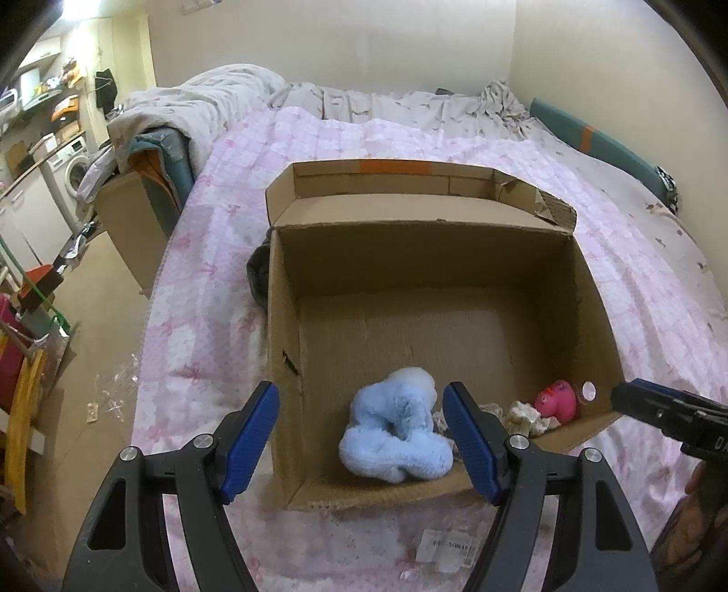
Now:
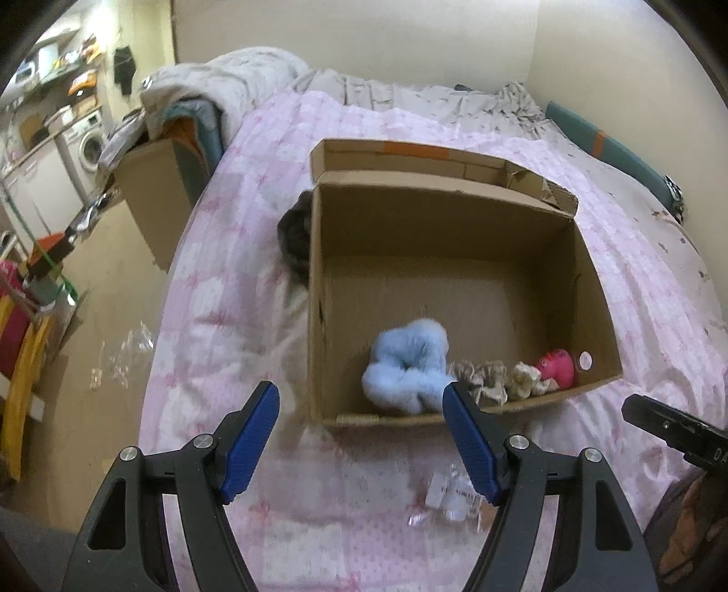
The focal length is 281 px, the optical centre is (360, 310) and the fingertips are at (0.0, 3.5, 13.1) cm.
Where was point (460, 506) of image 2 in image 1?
[454, 558]
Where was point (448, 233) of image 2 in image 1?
[432, 264]
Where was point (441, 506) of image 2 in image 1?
[433, 559]
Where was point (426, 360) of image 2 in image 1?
[409, 420]
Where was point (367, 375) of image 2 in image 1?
[345, 442]
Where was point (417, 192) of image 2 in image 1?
[391, 226]
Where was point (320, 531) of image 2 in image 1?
[311, 586]
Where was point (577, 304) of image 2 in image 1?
[578, 329]
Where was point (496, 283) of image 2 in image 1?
[489, 312]
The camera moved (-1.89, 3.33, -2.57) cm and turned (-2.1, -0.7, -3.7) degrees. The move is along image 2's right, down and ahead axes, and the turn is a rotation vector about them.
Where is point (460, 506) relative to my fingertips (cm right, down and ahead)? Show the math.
In image 1: (454, 558)
Lens distortion: too large to triangulate
Estimated depth ≈ 17.8 cm
Right of the camera ≈ 8.1 cm
Down from the camera ≈ 16.1 cm
From the fingertips = (right, down, depth) − fingertips = (8.1, 16.1, 17.8) − (0.0, 3.5, 13.1) = (8.1, 12.6, 4.7) cm
Would closing now pinch that exact spot? no
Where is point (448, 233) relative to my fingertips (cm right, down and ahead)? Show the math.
In image 1: (432, 264)
Lens distortion: too large to triangulate
Estimated depth ≈ 27.3 cm
Right of the camera ≈ 9.1 cm
Down from the camera ≈ -7.9 cm
From the fingertips = (right, down, depth) − fingertips = (9.1, -7.9, 27.3) − (0.0, 3.5, 13.1) = (9.1, -11.4, 14.2) cm
Would closing now pinch that exact spot? no
